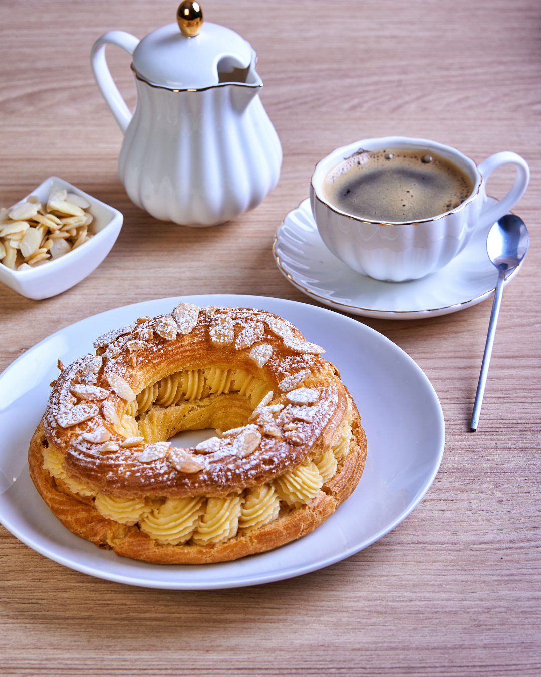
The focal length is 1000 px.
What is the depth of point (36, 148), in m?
0.752
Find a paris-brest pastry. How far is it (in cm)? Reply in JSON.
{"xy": [215, 477], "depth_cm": 45.8}
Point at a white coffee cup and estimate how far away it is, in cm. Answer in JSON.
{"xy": [417, 235], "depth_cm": 56.1}
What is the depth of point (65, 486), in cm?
47.9
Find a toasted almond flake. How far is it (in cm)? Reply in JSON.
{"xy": [75, 414], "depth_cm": 48.5}
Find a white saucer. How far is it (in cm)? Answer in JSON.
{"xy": [376, 293], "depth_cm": 59.4}
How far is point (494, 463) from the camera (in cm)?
51.0
